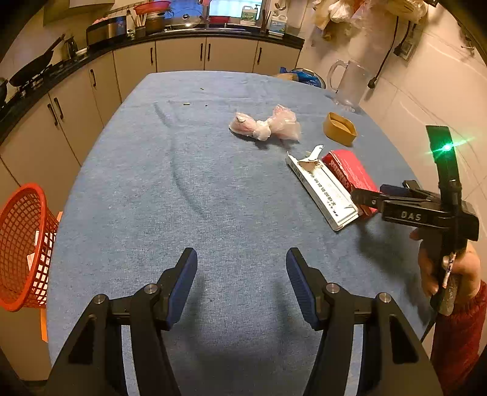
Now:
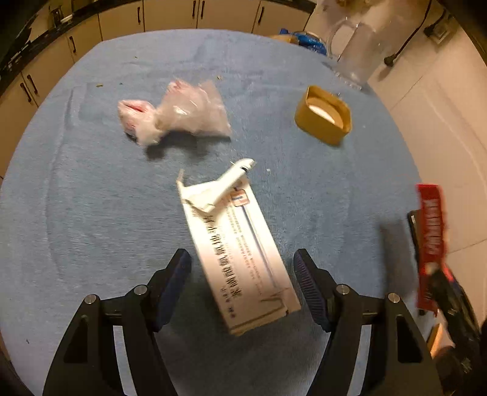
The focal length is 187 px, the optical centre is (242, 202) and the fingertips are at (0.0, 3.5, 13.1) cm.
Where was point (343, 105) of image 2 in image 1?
[348, 122]
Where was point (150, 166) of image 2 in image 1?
[262, 152]
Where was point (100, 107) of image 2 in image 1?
[195, 117]
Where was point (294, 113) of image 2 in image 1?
[323, 129]
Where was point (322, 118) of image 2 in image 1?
[342, 129]
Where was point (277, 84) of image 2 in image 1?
[308, 113]
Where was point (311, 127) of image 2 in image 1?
[335, 136]
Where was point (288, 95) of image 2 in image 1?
[316, 120]
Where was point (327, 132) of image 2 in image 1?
[345, 138]
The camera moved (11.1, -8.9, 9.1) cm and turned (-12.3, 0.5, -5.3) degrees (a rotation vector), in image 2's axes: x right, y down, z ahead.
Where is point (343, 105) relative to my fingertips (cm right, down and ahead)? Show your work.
Same point in image 1: (348, 122)
Lens distortion: too large to triangulate
Depth ≈ 19.2 cm
Right of the camera ≈ 13.1 cm
Down from the camera ≈ -12.6 cm
Offset = (right, down, depth) - fingertips = (13.1, -12.6, 19.2) - (0.0, 3.5, 13.1) = (13.1, -16.1, 6.1) cm
If I closed now, would that point be between the fingertips? no
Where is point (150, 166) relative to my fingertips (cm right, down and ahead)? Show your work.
Same point in image 1: (262, 152)
Lens distortion: too large to triangulate
Depth ≈ 14.1 cm
Right of the camera ≈ -7.6 cm
Down from the camera ≈ -3.0 cm
Offset = (right, down, depth) - fingertips = (-7.6, -3.0, 14.1) - (0.0, 3.5, 13.1) = (-7.6, -6.5, 1.0) cm
If I closed now, would that point be between the fingertips? no
